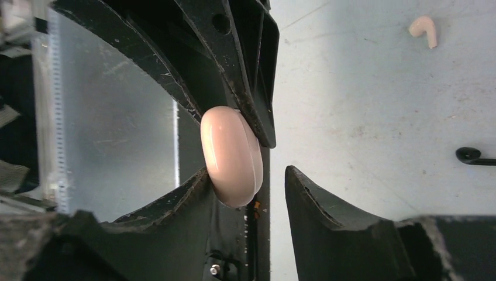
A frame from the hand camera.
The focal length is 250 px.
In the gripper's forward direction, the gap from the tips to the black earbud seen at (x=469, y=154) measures 0.050 m.
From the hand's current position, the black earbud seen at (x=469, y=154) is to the right.
